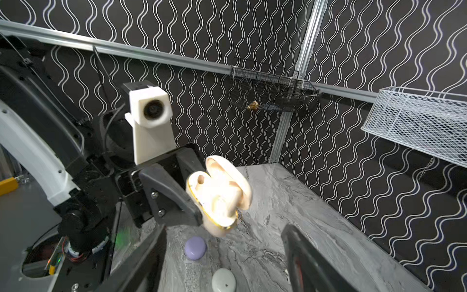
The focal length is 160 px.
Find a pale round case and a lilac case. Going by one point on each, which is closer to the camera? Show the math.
Pale round case: pixel (224, 280), depth ≈ 32.9 cm
Lilac case: pixel (195, 248), depth ≈ 37.6 cm
Comparison: 32.9 < 37.6
Closer: pale round case
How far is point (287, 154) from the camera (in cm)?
87.8
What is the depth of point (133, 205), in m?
0.18
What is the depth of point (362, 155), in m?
0.57
